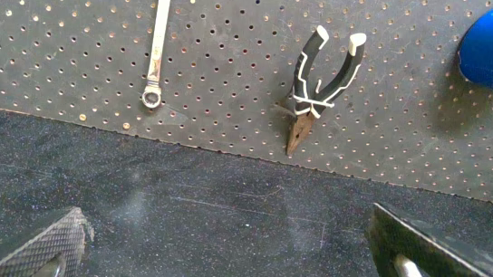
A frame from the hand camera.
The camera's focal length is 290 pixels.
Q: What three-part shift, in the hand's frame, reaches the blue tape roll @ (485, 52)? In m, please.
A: Right by 0.248 meters, up by 0.002 meters and forward by 0.231 meters
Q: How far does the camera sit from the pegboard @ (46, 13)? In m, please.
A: 0.304 meters
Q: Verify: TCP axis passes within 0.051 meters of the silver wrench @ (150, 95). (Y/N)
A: N
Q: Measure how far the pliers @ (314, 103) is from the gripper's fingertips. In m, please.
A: 0.241 meters
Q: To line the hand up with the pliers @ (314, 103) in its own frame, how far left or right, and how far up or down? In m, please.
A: Right by 0.087 meters and down by 0.053 meters
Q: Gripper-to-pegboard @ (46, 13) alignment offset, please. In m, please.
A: Left by 0.195 meters and up by 0.033 meters
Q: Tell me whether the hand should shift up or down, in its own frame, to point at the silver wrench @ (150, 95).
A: Down
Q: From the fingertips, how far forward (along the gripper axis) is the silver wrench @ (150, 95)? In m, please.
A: 0.241 meters
